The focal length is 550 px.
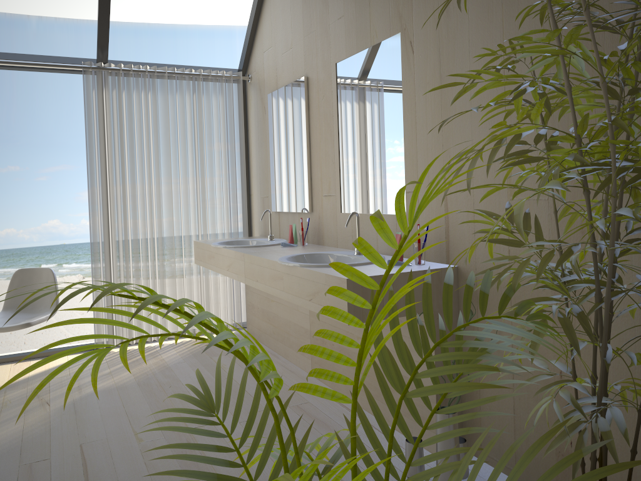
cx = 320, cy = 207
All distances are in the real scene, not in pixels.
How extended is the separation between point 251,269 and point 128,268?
148 cm

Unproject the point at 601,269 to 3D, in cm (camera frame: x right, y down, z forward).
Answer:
(57, 13, 112)

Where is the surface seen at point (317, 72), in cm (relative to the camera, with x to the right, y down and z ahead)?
(-2, -83, 342)

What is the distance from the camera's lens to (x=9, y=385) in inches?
133

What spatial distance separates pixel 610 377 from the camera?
1.70 meters

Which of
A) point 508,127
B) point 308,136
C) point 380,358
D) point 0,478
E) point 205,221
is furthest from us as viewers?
point 205,221

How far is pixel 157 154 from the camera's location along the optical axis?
165 inches

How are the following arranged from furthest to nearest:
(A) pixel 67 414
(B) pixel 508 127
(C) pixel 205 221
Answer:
(C) pixel 205 221, (A) pixel 67 414, (B) pixel 508 127

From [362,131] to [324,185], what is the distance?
544 millimetres

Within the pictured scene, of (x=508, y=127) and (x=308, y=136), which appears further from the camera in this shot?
(x=308, y=136)

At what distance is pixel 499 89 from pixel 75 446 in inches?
93.2

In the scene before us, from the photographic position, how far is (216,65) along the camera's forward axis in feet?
46.8

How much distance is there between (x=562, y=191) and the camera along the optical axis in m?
1.25

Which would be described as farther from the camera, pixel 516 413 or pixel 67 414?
pixel 67 414

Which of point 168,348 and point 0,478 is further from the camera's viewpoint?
point 168,348

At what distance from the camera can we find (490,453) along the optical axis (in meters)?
2.18

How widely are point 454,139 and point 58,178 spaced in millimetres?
12921

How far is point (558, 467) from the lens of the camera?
666 millimetres

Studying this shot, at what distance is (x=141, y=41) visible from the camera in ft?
45.4

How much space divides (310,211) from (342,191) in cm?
43

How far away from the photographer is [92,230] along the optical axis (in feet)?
13.2

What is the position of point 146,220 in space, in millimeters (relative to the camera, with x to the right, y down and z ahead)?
(-1303, 101, 4143)

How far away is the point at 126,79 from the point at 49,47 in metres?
10.7
